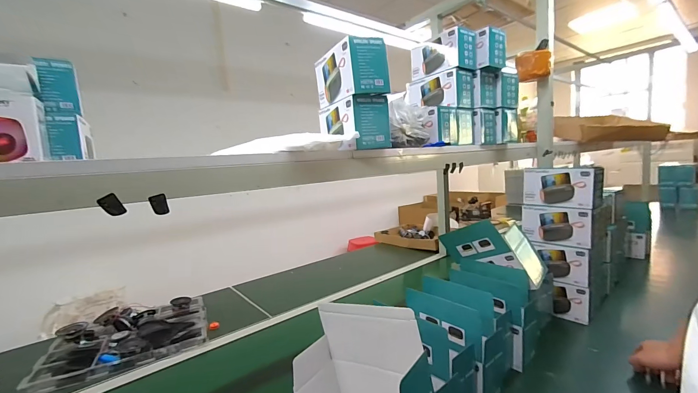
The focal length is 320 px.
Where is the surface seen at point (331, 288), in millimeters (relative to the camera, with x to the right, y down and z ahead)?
(-94, 494, 1714)

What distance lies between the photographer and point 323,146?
605 mm

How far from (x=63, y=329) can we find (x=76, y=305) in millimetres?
1187

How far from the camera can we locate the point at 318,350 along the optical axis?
490 mm

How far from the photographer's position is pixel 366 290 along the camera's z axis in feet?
3.994

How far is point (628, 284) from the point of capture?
138.9 cm

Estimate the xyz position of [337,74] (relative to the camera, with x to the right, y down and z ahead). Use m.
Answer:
(-0.024, -0.248, 0.648)

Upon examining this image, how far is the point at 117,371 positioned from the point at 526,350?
1.005 m

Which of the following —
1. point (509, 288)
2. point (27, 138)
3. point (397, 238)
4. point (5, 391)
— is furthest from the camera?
point (397, 238)

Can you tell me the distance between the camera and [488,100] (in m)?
0.948

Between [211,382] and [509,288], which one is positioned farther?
[211,382]

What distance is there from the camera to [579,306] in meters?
0.882

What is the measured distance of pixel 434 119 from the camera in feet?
2.745

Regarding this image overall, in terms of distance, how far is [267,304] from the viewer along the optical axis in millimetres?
1471

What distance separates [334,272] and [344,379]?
1.244m

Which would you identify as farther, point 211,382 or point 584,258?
point 211,382

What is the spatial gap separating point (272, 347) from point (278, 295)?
464 mm

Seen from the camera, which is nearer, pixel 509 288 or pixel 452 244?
pixel 509 288

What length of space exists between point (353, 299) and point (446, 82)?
77.8cm

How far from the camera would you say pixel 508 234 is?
2.604 feet

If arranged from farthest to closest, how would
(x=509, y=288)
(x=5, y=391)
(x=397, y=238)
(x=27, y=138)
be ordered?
1. (x=397, y=238)
2. (x=5, y=391)
3. (x=509, y=288)
4. (x=27, y=138)

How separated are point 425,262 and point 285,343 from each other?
65.8 cm

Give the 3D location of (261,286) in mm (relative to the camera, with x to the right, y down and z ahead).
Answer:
(-399, 411, 1447)
